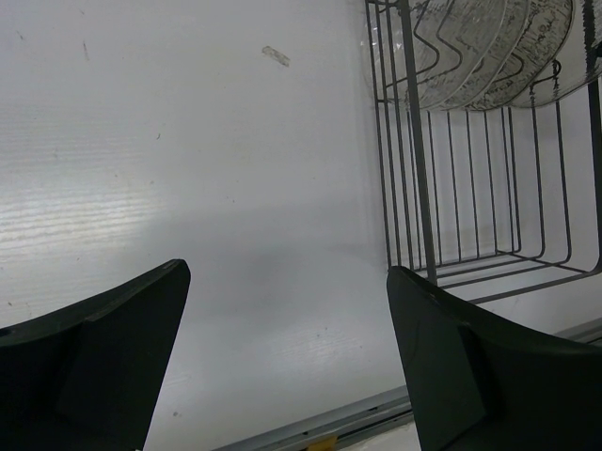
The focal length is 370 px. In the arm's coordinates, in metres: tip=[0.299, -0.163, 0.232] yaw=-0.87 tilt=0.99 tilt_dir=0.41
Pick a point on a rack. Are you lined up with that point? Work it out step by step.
Rack: pixel (492, 193)
Spot straight below the gripper: (204, 255)
Error right in the image ~ 0.369 m
Error up in the image ~ 0.080 m
Image right, in the arm's axes = (cos(yaw), sin(yaw)) = (cos(-0.87), sin(-0.87)) = (0.645, -0.764)
Image up, in the arm's axes = (-sin(yaw), cos(yaw)) = (0.764, 0.645)
Move = error right * image right + error up * image up = 0.369 * (0.645, -0.764) + 0.080 * (0.764, 0.645) = (0.299, -0.230) m
New position = tip + move = (0.299, -0.163) + (0.299, -0.230) = (0.598, -0.393) m
Distance to move = sqrt(0.299**2 + (-0.230)**2) = 0.377 m
Lined up (within 0.02 m)? 0.377 >= 0.02, so no
